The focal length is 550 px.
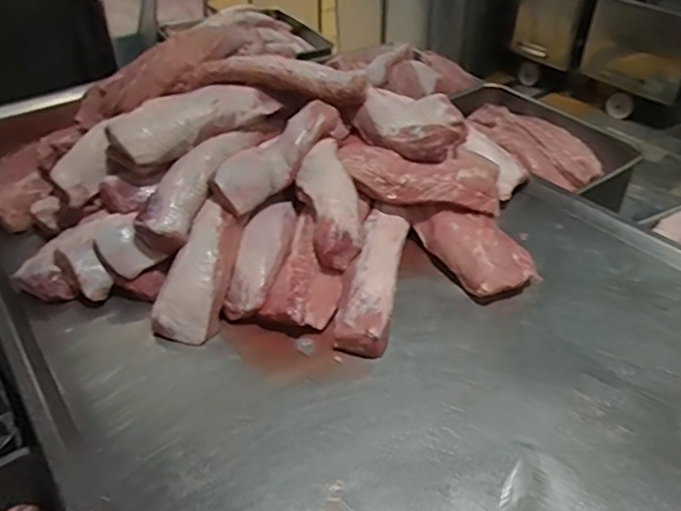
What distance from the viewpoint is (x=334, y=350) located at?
92.6 centimetres

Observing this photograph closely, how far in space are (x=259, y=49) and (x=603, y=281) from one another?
898 millimetres

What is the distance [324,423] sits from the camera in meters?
0.820

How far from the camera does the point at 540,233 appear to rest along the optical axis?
117.8 cm

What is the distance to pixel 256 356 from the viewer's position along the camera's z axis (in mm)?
923

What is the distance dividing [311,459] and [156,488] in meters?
0.209

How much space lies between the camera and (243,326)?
3.225ft

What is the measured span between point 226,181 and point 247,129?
205mm

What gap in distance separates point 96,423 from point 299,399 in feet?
0.965

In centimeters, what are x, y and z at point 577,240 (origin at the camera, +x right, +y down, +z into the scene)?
(49.9, -3.2, 113.8)

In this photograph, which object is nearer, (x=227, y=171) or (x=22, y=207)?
(x=227, y=171)

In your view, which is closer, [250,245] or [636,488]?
[636,488]

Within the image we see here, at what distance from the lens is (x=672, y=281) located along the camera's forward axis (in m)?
1.032

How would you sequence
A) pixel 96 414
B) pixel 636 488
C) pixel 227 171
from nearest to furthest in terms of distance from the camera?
pixel 636 488
pixel 96 414
pixel 227 171

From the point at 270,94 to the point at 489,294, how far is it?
0.612 meters

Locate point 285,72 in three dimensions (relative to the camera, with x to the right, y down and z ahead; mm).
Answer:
(-117, -389, 1172)

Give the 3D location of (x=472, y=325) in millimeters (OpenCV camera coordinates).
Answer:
(238, 125, 981)

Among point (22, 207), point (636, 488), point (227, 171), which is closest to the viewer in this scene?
point (636, 488)

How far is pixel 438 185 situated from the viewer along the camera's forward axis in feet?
3.701

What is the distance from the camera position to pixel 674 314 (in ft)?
3.177

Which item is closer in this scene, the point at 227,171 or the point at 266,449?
the point at 266,449

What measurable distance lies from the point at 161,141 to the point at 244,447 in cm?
60.4

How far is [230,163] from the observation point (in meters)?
1.068
